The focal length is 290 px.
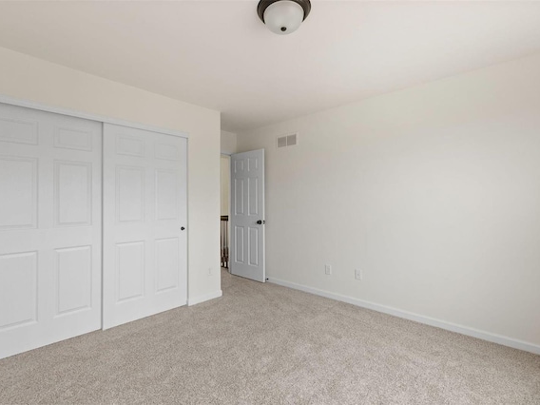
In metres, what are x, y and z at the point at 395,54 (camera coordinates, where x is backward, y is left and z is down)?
(-2.44, -1.04, -1.22)

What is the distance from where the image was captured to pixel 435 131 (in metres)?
2.96

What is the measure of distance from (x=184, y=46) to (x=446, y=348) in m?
3.28

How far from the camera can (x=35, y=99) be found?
2.39 meters

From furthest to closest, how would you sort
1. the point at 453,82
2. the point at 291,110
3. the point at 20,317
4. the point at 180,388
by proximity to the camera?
1. the point at 291,110
2. the point at 453,82
3. the point at 20,317
4. the point at 180,388

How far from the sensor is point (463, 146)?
9.16ft

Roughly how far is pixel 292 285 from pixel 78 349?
2.66 metres

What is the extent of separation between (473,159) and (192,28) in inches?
105

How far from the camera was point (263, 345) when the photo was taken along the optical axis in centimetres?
252

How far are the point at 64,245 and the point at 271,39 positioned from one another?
250 centimetres

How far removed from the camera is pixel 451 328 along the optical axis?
9.42 feet

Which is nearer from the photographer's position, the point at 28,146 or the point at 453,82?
the point at 28,146

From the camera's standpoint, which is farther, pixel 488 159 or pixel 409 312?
pixel 409 312

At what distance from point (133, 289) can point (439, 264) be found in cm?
317

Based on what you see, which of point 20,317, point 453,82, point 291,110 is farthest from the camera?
point 291,110

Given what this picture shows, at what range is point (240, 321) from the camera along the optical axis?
9.91 feet

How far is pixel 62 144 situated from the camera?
101 inches

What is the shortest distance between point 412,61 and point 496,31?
579mm

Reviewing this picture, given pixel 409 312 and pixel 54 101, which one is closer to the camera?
pixel 54 101

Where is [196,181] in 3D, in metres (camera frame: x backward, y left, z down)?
(-3.60, 0.92, -0.27)

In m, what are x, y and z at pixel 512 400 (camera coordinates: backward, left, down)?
(-1.88, -1.53, 1.25)

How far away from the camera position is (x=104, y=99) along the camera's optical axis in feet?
9.18

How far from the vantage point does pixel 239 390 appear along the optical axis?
1915mm
